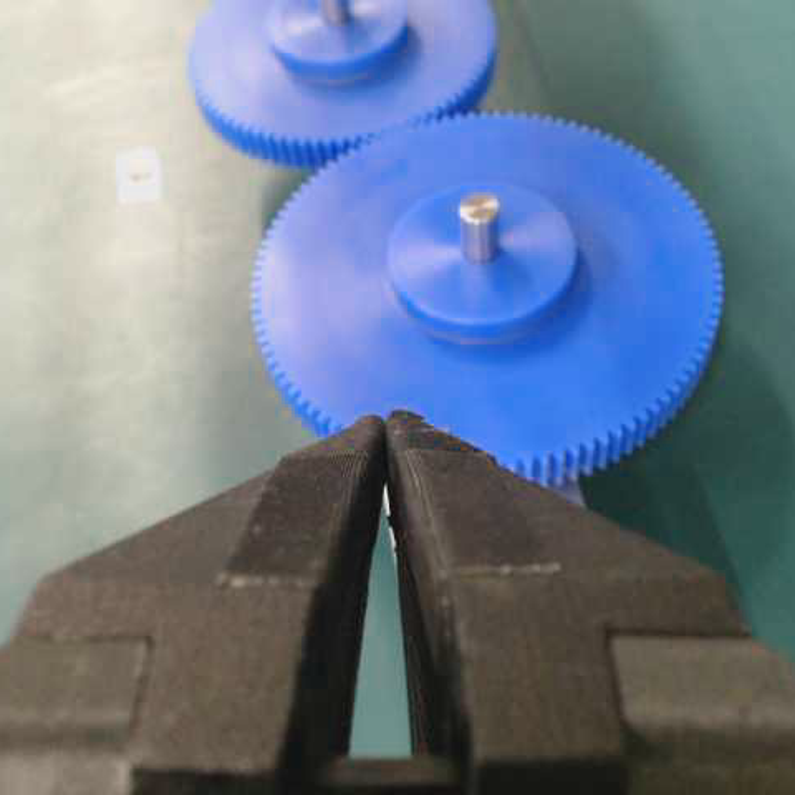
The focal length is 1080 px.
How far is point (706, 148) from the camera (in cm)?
44.5
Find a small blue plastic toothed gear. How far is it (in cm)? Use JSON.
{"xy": [298, 81], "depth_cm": 41.1}
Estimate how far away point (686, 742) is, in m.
0.068
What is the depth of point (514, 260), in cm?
33.8
